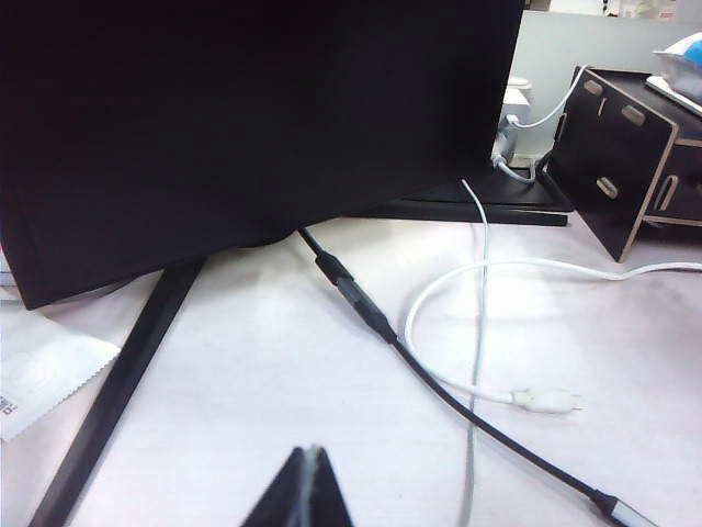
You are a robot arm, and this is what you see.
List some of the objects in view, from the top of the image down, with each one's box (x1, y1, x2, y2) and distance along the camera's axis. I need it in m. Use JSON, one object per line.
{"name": "black monitor", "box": [0, 0, 523, 307], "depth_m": 0.265}
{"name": "black desk organizer", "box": [548, 69, 702, 261], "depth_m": 0.421}
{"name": "white power adapter", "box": [492, 88, 531, 162], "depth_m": 0.518}
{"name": "white USB cable", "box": [490, 128, 536, 184], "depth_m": 0.538}
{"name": "black cable", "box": [298, 228, 655, 526], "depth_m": 0.230}
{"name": "white USB cable", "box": [404, 257, 702, 413], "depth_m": 0.284}
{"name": "white plastic packet", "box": [0, 305, 120, 441], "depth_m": 0.284}

